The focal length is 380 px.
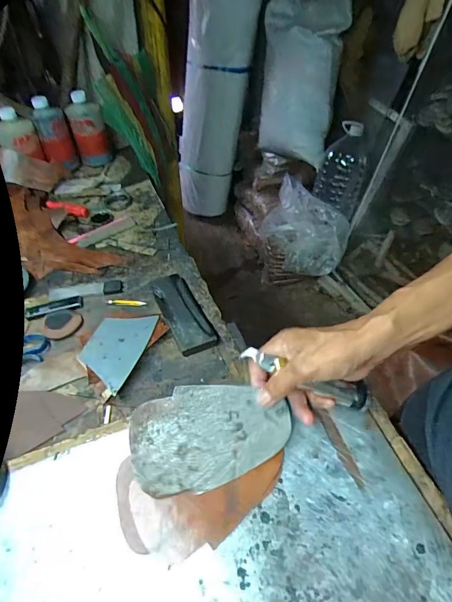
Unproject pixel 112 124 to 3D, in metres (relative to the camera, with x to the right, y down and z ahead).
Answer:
(-0.252, -0.392, 0.838)

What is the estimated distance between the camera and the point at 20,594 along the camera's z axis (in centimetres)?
33.3

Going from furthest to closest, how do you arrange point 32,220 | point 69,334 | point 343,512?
point 32,220
point 69,334
point 343,512

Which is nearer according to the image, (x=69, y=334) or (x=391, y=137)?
(x=69, y=334)

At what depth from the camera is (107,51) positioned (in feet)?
2.654

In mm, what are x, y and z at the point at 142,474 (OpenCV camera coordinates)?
(-82, 170, 369)

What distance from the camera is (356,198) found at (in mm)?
1595

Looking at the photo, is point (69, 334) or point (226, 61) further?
point (226, 61)

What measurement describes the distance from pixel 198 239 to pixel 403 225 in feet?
3.130

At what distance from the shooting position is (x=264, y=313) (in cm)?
167.6

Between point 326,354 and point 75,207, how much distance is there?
2.050ft

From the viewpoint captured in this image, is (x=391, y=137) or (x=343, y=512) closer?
(x=343, y=512)

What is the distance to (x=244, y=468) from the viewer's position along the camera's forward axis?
0.378m

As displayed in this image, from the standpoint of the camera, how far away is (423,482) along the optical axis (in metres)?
0.378

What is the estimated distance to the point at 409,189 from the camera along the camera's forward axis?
156.6 cm

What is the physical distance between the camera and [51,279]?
645 mm

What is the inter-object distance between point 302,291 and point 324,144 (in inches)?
26.05

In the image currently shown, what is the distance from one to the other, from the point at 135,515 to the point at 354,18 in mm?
1825

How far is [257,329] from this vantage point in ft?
5.392

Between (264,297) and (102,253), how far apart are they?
1.124m

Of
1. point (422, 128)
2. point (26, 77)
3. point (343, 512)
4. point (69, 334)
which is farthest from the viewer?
point (422, 128)

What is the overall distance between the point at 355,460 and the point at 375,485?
2.8cm

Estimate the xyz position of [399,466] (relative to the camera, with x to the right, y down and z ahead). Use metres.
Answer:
(0.174, 0.166, 0.379)
